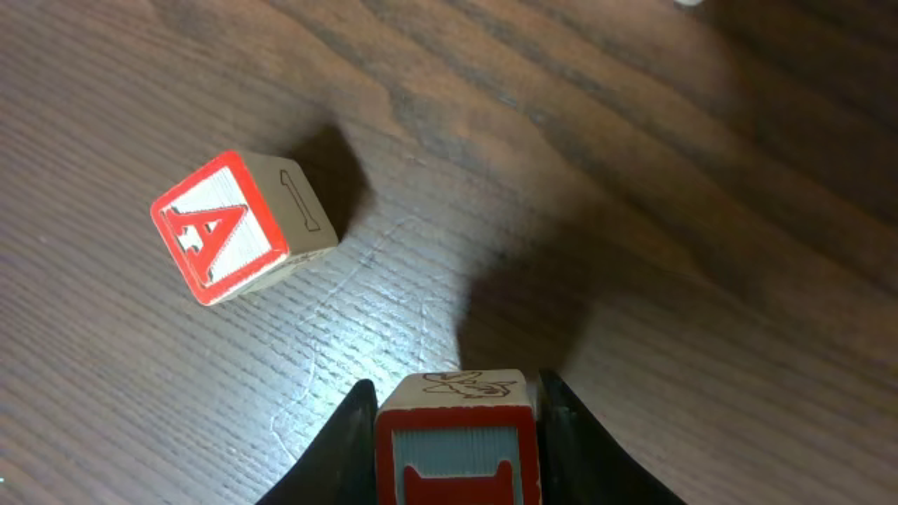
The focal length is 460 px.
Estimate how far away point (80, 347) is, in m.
0.155
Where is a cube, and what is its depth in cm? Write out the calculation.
Pixel: (242, 222)
Edge pixels: (174, 258), (307, 185)
Span in pixels = √((307 - 174)² + (258 - 185)²) = 152 px
Physical span ≈ 3.8 cm
Distance = focal length · physical span / span in pixels = 460 · 3.8 / 152 = 11.5 cm
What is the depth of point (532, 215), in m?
0.125
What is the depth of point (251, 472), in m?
0.148
